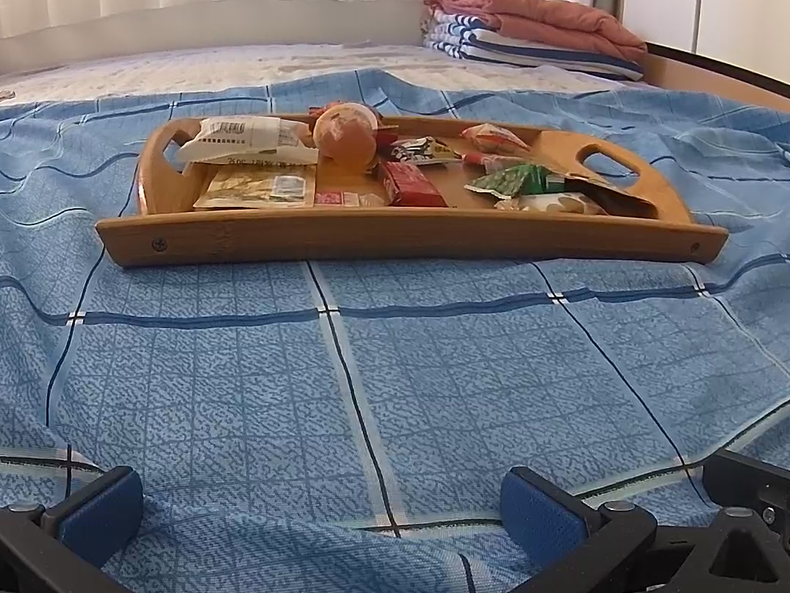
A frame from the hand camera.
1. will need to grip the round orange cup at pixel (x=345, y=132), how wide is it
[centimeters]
4.7
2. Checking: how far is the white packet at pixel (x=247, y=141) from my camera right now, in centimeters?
35.2
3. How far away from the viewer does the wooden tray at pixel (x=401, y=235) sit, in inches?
10.6
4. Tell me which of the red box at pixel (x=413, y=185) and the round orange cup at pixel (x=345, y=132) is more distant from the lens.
round orange cup
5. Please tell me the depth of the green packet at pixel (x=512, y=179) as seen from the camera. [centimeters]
32.1
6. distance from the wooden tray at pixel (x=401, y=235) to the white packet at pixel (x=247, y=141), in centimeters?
14.8
